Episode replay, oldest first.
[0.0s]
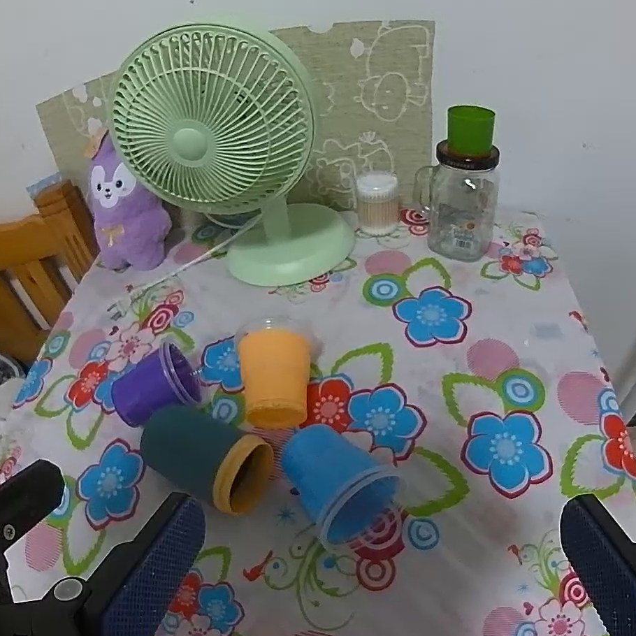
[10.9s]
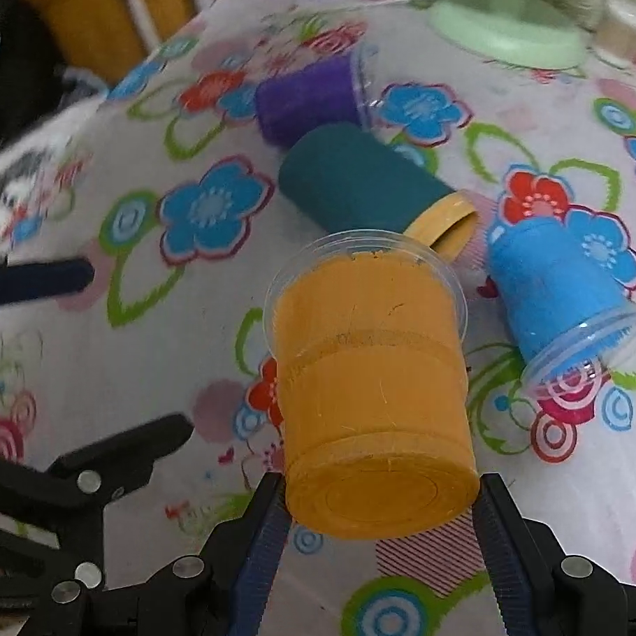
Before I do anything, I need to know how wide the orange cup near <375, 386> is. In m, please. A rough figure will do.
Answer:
0.06 m
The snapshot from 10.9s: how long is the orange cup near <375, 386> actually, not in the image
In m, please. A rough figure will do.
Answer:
Maybe 0.10 m.
